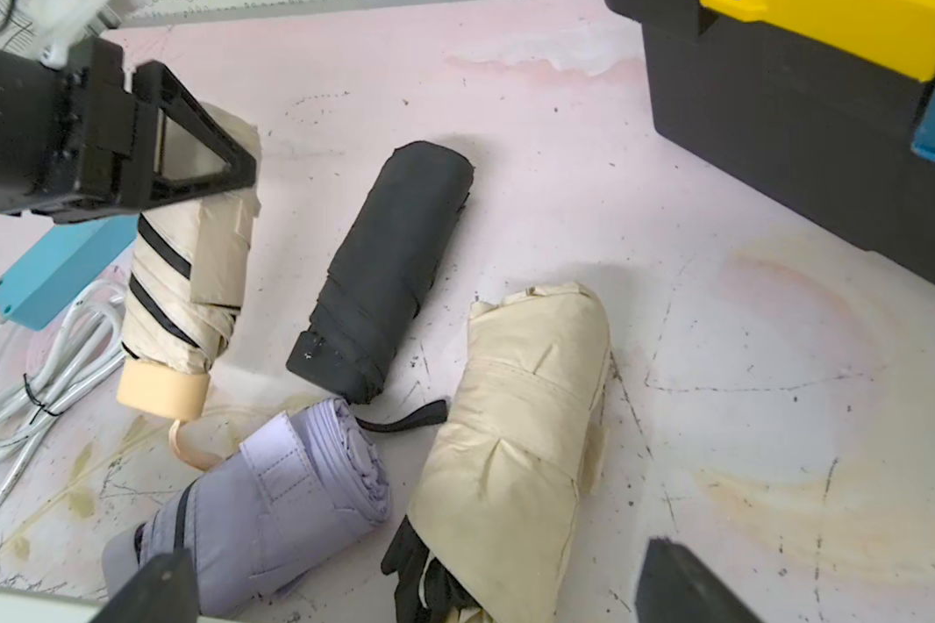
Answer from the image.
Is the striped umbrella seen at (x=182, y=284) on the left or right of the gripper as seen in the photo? Left.
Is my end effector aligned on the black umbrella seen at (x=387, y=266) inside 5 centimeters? No.
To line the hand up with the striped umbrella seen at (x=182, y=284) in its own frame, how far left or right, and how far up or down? 12.2 centimeters to the left and 6.9 centimeters down.
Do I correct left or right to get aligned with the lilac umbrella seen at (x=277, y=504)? Left.
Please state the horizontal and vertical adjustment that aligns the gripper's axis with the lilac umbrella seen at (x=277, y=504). 6.8 centimeters to the left and 15.2 centimeters down.
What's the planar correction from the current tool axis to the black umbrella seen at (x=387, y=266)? 1.6 centimeters to the left and 7.5 centimeters down.
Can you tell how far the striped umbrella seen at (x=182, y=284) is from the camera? About 31.1 centimeters.
